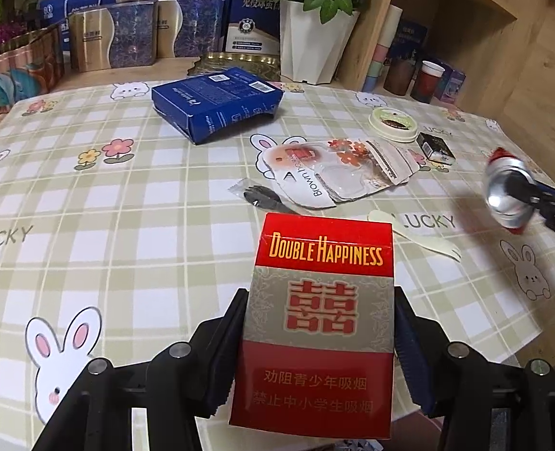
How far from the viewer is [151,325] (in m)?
0.190

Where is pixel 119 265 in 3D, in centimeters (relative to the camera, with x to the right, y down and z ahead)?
(-13.1, 3.3, 21.7)

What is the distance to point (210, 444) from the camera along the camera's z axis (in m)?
0.141

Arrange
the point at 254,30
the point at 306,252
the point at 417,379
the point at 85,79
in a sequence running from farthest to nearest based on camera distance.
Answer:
the point at 254,30 → the point at 85,79 → the point at 306,252 → the point at 417,379

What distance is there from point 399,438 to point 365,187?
1.295ft

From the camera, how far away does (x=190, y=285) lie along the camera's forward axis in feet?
0.715

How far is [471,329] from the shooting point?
214mm

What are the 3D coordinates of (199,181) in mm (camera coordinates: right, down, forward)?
(-82, -45, 299)

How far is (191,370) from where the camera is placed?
2.83 inches

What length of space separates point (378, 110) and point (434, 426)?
50.2 cm

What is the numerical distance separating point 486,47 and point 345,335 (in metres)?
0.947

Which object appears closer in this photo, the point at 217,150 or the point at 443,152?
the point at 217,150

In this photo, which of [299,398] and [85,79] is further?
[85,79]

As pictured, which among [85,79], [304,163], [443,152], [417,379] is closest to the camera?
[417,379]

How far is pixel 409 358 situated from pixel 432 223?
268 millimetres

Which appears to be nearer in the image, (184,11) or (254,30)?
(184,11)

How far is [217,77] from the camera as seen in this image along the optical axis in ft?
1.330

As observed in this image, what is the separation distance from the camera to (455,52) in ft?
2.348

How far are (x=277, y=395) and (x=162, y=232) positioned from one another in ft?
0.641

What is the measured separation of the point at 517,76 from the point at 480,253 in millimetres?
754

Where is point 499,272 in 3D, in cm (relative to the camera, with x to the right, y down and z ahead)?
(25.1, 5.7, 26.7)

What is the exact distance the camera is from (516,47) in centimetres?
51.9

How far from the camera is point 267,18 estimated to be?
67.2cm
